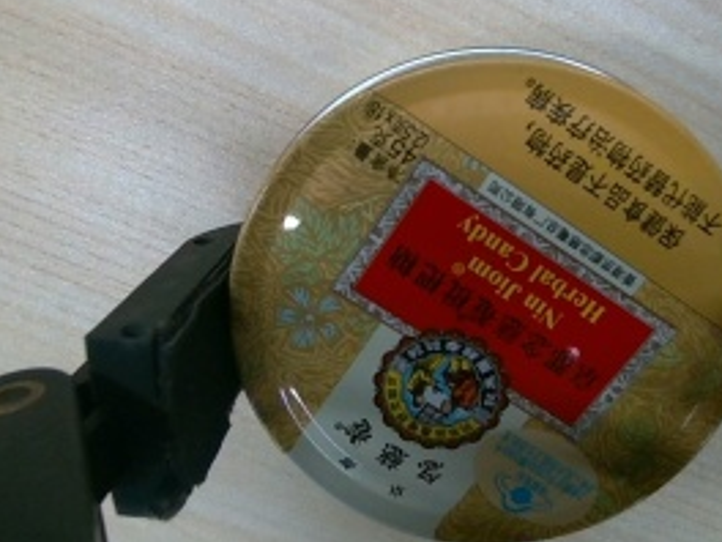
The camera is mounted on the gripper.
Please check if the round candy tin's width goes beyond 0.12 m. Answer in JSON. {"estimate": false}
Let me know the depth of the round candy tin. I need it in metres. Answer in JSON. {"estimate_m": 0.067}
